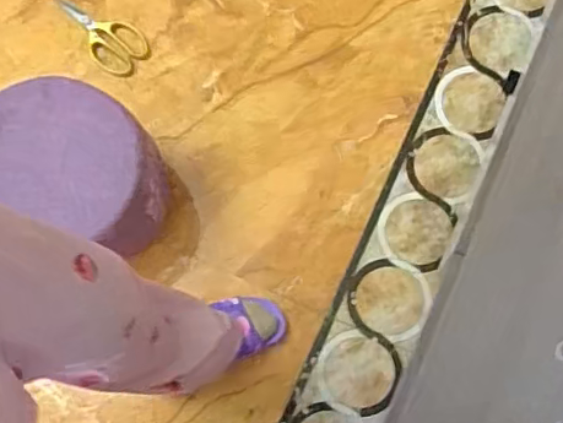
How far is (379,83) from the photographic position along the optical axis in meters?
1.287

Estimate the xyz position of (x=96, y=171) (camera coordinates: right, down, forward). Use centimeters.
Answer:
(-26.3, -5.6, 102.2)

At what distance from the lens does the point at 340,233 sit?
3.980 ft

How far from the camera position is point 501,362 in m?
0.717

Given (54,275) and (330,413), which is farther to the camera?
(330,413)

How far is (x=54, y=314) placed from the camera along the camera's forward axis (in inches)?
26.20

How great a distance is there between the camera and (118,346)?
79.8 centimetres

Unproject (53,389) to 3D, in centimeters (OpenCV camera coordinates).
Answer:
(-37.8, 29.9, 116.6)

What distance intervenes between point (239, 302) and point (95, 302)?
1.422 feet

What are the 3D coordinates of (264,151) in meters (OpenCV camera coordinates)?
(-0.029, -0.108, 1.274)

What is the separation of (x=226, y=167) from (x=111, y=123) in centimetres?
27.4

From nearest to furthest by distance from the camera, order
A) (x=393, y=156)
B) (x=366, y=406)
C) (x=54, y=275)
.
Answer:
(x=54, y=275) < (x=366, y=406) < (x=393, y=156)

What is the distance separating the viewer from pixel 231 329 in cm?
111.0

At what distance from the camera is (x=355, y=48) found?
1.306 metres

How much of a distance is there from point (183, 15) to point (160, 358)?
66.5 centimetres

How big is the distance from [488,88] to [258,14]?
0.457 m

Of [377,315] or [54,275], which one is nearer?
[54,275]

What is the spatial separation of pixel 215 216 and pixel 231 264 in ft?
0.307

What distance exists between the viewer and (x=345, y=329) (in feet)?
3.835

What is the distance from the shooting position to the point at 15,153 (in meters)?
1.023

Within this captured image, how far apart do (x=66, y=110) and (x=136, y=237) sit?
20.8 cm

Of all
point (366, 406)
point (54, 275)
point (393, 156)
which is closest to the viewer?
point (54, 275)
